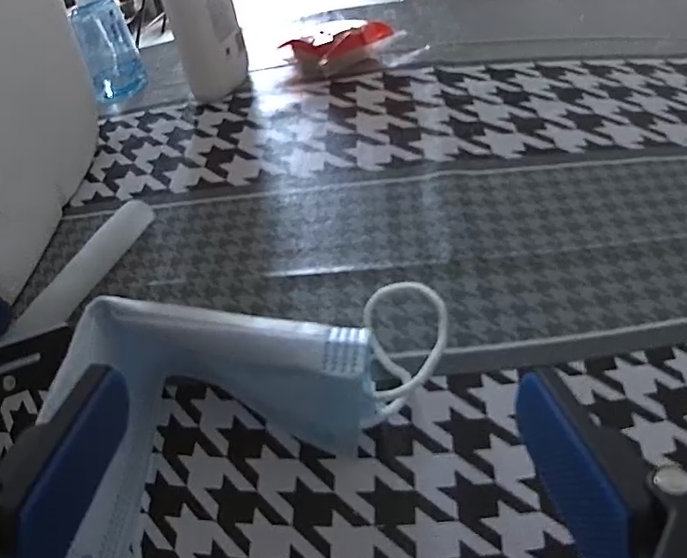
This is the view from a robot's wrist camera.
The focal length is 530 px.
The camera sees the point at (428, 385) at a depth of 6.9 inches.
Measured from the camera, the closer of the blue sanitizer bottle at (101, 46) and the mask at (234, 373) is the mask.
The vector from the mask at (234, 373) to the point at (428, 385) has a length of 2.5 inches.
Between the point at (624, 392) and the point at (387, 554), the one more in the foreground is the point at (387, 554).
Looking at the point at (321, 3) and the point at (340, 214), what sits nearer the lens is the point at (340, 214).
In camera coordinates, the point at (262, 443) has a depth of 6.6 inches.
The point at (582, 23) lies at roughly 14.6 inches from the camera.
